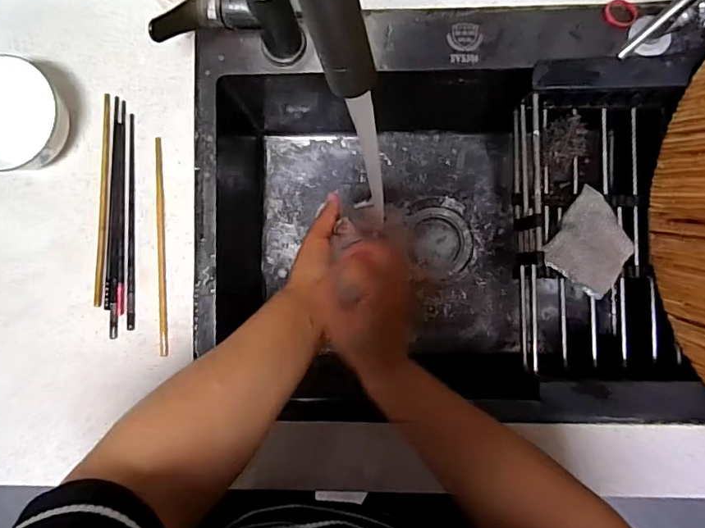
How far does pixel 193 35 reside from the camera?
529 mm

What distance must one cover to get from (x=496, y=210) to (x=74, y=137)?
56.3cm

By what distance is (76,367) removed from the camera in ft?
1.69

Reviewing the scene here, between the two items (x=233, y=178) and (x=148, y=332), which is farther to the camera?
(x=233, y=178)

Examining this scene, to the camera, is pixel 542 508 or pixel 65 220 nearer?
pixel 542 508

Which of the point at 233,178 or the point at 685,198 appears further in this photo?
the point at 233,178

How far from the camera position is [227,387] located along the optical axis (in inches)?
13.79

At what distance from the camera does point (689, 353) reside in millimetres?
537

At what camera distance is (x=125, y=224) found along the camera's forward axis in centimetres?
51.7

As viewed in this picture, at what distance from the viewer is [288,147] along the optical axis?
0.73 m

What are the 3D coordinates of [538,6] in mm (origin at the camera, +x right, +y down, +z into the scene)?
(203, -283, 533)

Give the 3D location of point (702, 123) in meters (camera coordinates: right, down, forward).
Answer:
(0.365, -0.147, 0.519)

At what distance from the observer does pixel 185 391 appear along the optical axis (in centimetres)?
33.9

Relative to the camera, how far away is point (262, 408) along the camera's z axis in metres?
0.37

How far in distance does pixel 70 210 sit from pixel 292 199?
0.30 meters

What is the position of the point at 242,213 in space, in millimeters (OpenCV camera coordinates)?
(-166, -76, 715)

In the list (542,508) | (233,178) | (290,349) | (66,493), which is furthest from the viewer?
(233,178)

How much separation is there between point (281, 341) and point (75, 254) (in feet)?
0.94

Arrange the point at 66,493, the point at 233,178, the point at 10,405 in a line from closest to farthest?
the point at 66,493 → the point at 10,405 → the point at 233,178

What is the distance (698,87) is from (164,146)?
0.57 m

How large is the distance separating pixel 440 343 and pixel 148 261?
42.5 cm

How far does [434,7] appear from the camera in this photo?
0.53 meters

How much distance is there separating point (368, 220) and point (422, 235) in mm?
260
